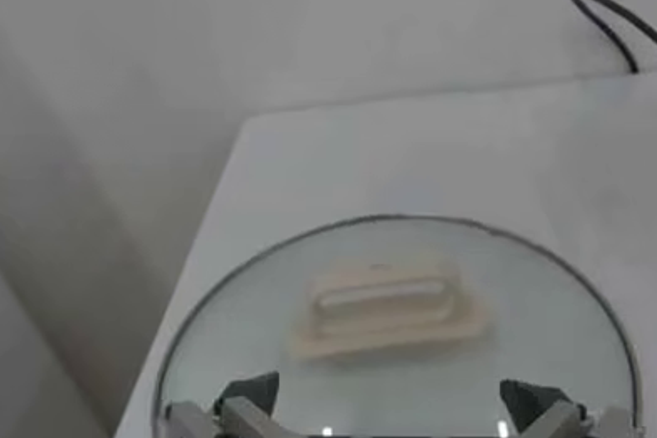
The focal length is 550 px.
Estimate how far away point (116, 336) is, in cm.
83.1
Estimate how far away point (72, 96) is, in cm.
61.4
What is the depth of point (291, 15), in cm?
57.8
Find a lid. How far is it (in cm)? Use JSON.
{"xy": [453, 311], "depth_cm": 31.1}
